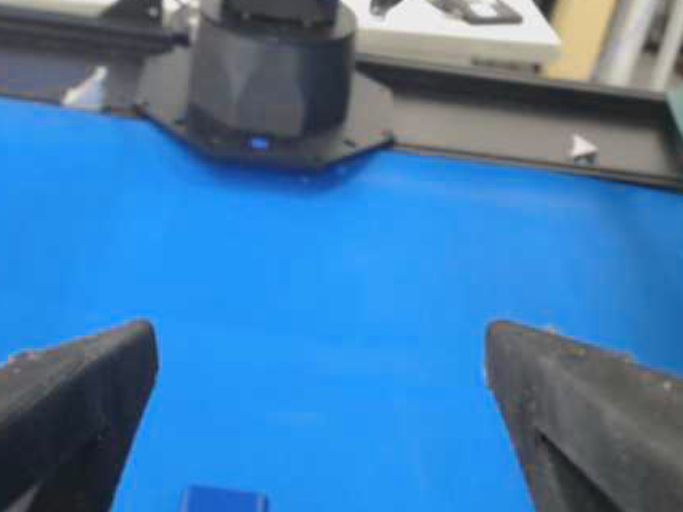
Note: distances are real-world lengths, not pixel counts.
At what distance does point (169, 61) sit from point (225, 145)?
0.124m

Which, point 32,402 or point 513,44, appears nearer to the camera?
point 32,402

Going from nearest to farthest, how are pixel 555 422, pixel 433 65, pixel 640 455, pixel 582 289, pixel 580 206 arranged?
pixel 640 455, pixel 555 422, pixel 582 289, pixel 580 206, pixel 433 65

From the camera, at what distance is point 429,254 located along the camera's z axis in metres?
0.682

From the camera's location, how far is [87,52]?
2.778 ft

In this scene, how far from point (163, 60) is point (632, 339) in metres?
0.409

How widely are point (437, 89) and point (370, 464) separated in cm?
44.4

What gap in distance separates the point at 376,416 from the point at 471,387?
0.212ft

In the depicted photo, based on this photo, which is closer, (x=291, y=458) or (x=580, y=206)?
(x=291, y=458)

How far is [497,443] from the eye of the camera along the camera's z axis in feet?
1.803

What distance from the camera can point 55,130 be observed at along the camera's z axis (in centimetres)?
72.0

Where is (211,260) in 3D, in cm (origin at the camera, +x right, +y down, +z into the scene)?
(-7.9, 0.3, 63.4)

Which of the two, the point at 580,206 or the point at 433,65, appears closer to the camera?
the point at 580,206

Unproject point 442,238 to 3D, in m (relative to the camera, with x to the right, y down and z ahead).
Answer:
(0.067, -0.012, 0.699)

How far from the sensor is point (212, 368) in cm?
55.5

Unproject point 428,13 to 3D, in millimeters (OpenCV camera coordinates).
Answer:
(93, -259, 1129)

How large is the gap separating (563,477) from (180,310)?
1.536 ft

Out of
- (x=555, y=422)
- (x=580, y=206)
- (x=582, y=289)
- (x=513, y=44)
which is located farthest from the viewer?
(x=513, y=44)

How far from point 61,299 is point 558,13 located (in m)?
1.976

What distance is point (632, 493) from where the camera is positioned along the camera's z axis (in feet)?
0.355

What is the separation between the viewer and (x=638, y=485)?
10.5cm

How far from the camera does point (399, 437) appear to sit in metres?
0.539

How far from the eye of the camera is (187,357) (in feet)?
1.833
